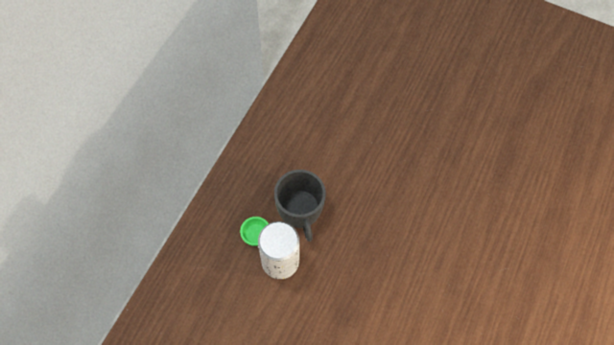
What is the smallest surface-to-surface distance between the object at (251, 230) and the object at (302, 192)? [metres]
~0.026 m.
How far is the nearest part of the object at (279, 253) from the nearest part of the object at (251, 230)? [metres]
~0.008 m.
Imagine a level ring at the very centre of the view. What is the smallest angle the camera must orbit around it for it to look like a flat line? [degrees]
~66°.
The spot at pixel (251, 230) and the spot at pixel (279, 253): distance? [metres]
~0.153 m.
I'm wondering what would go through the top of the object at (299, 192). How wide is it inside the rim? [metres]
~0.080 m.
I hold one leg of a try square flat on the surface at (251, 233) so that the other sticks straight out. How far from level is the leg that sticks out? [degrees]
~88°.
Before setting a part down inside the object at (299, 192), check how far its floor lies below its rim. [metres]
~0.072 m.
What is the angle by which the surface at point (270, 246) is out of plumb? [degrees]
~90°.
